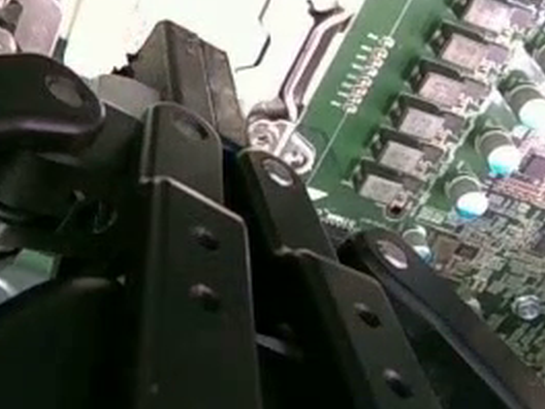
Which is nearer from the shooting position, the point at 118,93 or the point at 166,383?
the point at 166,383

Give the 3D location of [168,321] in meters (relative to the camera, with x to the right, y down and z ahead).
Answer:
(-0.010, 0.011, 0.076)

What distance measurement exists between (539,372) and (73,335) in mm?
219

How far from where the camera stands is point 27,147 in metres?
0.100

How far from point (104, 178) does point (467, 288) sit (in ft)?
0.531

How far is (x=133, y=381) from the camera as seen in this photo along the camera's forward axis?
0.069m

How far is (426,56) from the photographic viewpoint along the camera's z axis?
20.5 cm

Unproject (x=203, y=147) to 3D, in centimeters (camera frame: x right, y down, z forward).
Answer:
(-1.0, -0.8, 11.6)

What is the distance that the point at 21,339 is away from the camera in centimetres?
7.5

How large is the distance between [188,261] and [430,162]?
0.146 m

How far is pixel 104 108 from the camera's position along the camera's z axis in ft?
0.391

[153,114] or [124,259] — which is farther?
[153,114]

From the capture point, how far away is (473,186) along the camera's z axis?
8.74 inches

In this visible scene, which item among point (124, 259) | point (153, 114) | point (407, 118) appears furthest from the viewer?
point (407, 118)

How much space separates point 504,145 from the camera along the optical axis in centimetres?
21.3

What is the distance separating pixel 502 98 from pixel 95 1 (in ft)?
0.340

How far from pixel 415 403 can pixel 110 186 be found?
0.047 metres

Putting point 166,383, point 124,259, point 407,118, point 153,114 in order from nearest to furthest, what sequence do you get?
point 166,383
point 124,259
point 153,114
point 407,118

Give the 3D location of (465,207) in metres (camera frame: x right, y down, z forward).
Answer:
(0.048, 0.000, 0.222)

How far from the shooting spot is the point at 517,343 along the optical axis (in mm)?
264

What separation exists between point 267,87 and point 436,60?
0.041 metres

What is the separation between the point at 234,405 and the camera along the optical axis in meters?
0.072

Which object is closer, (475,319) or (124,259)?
(124,259)
